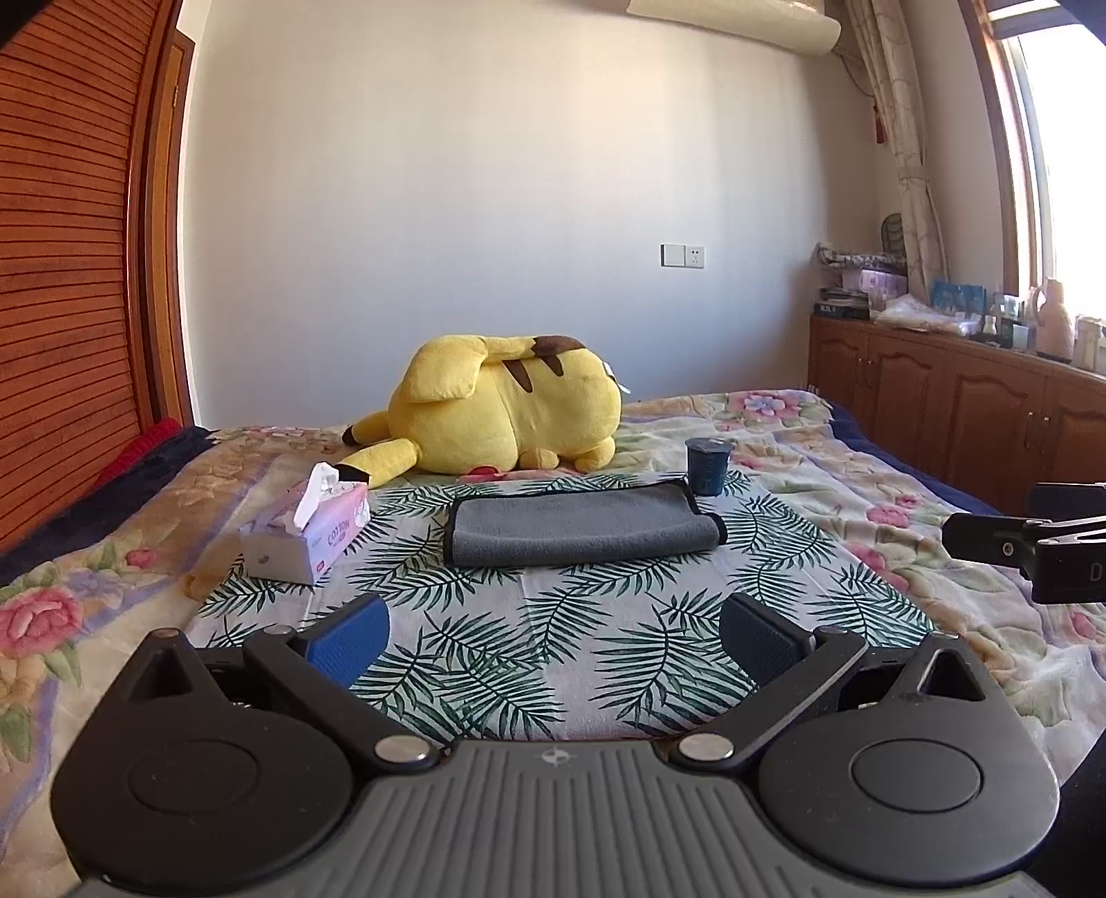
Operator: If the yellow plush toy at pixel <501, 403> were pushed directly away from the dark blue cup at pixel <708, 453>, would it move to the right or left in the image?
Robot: left
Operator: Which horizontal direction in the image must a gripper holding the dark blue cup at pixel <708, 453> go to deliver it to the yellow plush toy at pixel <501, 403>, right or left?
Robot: left
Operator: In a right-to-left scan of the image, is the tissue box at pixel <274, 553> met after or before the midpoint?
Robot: after
